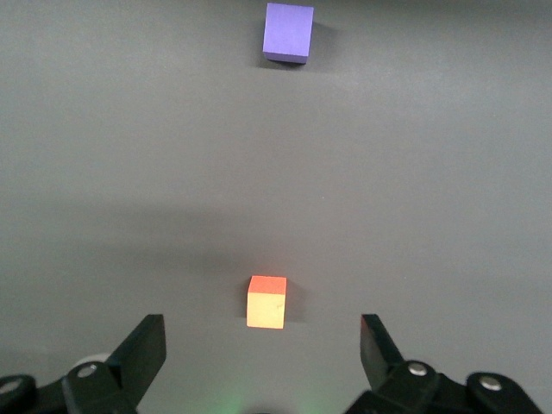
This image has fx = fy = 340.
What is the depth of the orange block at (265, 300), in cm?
55.6
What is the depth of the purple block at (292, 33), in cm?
44.9
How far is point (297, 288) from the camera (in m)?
0.592
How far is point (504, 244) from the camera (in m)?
0.557
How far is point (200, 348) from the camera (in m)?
0.630
